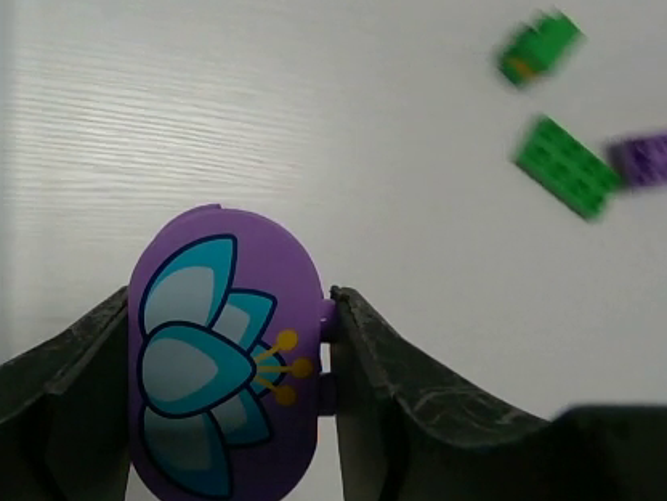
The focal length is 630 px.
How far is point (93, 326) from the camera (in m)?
0.113
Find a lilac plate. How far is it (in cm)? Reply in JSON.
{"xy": [228, 305], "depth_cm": 12.4}
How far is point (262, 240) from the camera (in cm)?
12.5
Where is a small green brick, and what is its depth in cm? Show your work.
Pixel: (578, 177)
Edges: (528, 137), (606, 200)
Apparent size = √((606 − 528)² + (200 − 137)²) = 100 px
Actual size ≈ 6.1 cm
Depth = focal length × actual size ÷ apparent size = 630 × 6.1 ÷ 100 = 38.4 cm
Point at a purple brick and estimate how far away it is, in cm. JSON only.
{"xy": [654, 159], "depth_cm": 37.2}
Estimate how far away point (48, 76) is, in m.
0.309
